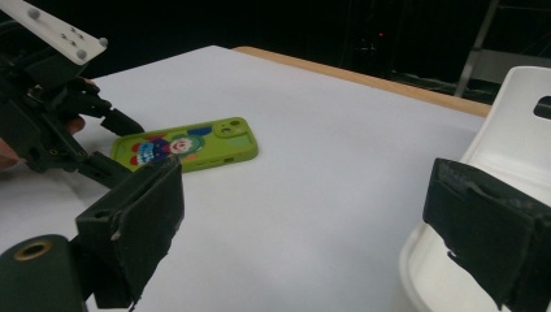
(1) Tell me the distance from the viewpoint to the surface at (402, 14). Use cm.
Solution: 142
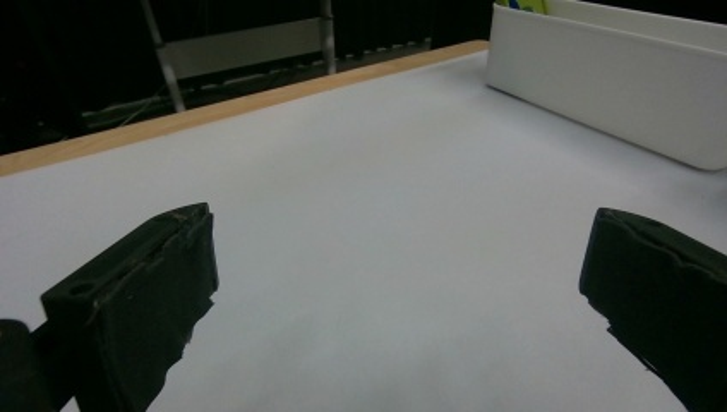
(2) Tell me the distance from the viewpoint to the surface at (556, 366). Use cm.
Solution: 19
